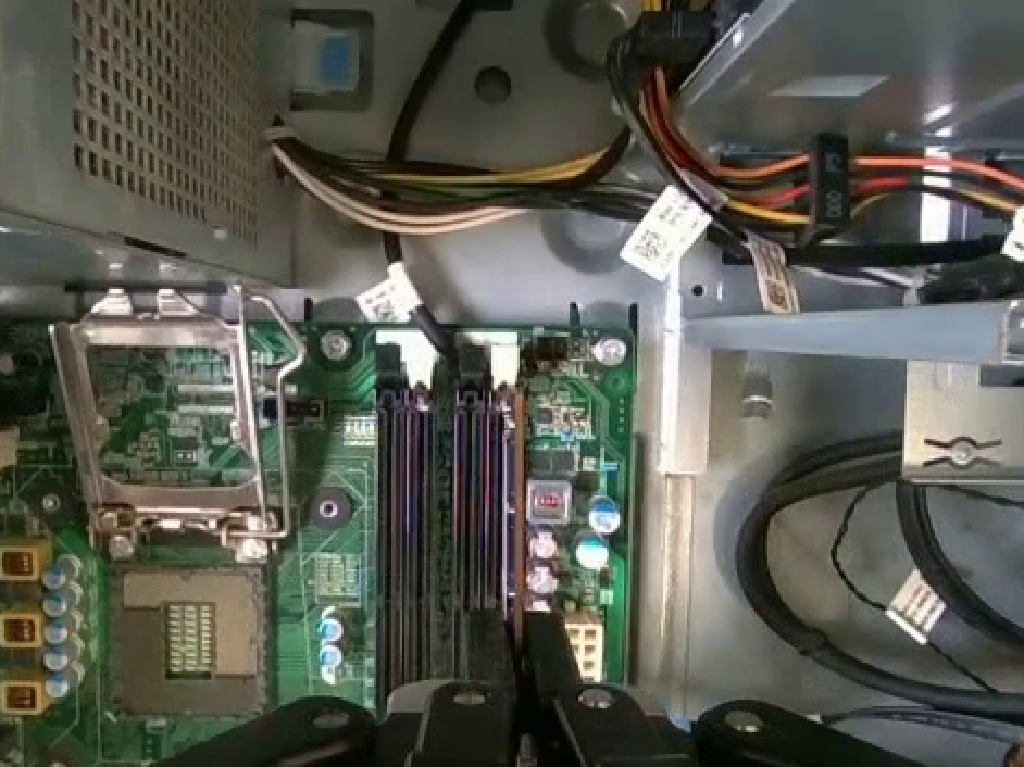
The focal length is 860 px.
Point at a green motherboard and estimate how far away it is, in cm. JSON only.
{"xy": [7, 659], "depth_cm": 23.3}
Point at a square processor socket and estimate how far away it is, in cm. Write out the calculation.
Location: (190, 626)
Endpoints: (115, 639), (265, 642)
Apparent span = √((265 - 115)² + (642 - 639)²) = 150 px
Physical span ≈ 4.1 cm
Depth = focal length × physical span / apparent span = 860 × 4.1 / 150 = 23.5 cm
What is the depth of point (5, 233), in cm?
10.0
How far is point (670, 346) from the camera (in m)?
0.234
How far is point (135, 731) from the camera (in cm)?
23.6
